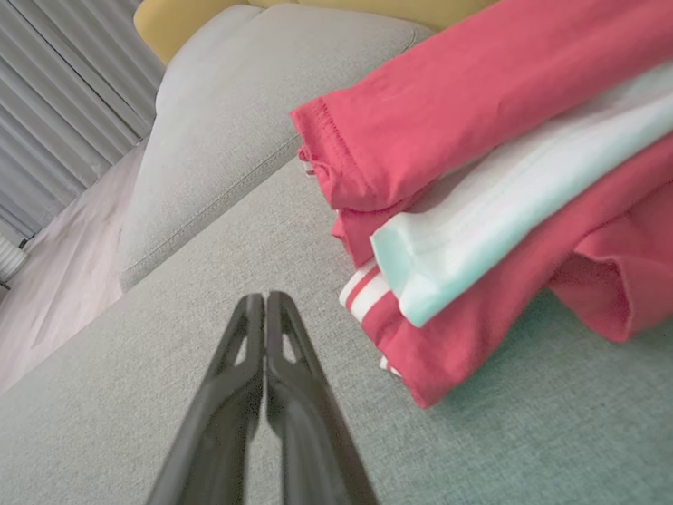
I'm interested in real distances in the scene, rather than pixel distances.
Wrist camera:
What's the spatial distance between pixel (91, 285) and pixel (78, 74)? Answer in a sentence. Going straight from pixel (91, 285) to pixel (78, 74) covers 221.7 cm.
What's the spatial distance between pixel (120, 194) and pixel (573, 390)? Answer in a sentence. Going straight from pixel (120, 194) to pixel (573, 390) covers 277.7 cm.
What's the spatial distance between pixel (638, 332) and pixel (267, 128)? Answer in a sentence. Going straight from pixel (638, 332) to pixel (267, 128) covers 51.1 cm.
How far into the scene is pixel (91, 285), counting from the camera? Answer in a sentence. The camera sees pixel (91, 285) at a depth of 170.6 cm.
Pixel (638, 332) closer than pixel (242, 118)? yes
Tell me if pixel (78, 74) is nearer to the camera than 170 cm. no
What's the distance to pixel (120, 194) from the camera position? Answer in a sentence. Measured from the camera, pixel (120, 194) is 253.1 cm away.
